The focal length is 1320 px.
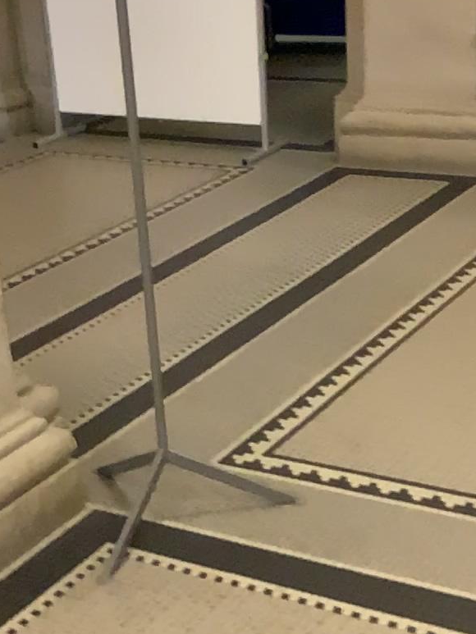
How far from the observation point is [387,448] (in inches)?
129

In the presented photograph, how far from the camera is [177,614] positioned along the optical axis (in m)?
2.64

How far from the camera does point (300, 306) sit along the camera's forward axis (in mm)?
4265

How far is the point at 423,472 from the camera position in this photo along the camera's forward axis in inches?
123

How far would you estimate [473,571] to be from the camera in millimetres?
2713

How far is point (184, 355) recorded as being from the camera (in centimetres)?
392

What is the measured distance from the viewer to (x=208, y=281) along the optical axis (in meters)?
4.52
